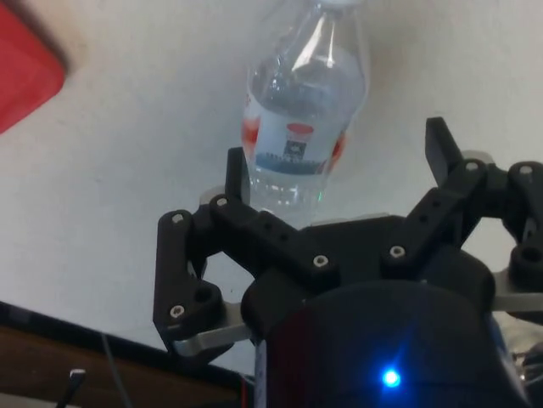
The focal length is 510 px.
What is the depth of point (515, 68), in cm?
31.8
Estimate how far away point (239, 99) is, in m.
0.332
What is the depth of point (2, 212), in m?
0.441
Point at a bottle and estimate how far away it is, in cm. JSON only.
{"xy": [308, 87], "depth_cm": 25.0}
